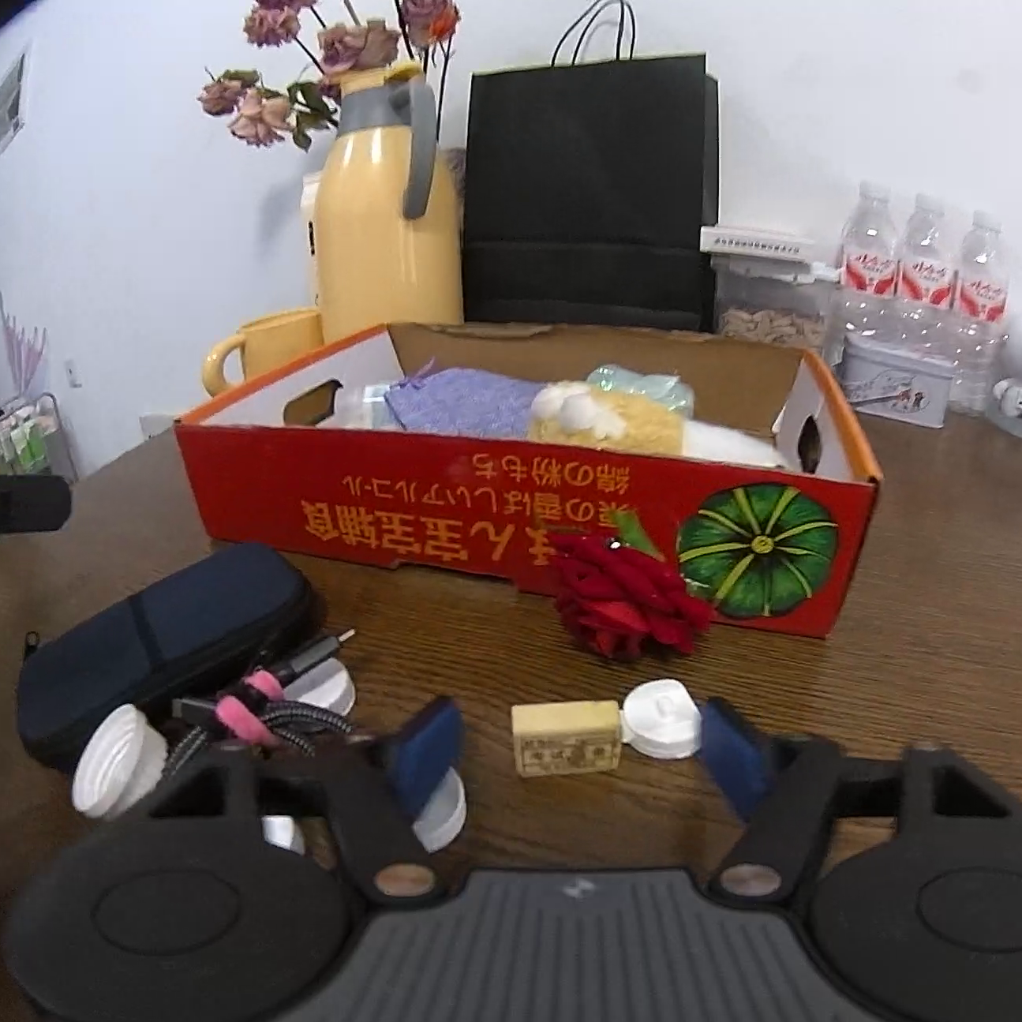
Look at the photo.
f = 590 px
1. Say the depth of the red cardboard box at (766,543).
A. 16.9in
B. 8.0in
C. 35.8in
B.
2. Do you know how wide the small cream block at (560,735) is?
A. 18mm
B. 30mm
B.
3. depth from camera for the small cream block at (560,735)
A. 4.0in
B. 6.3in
B.
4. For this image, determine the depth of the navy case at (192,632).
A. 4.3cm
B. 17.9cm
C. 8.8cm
B.
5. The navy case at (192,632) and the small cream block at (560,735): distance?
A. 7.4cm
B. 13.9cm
B.
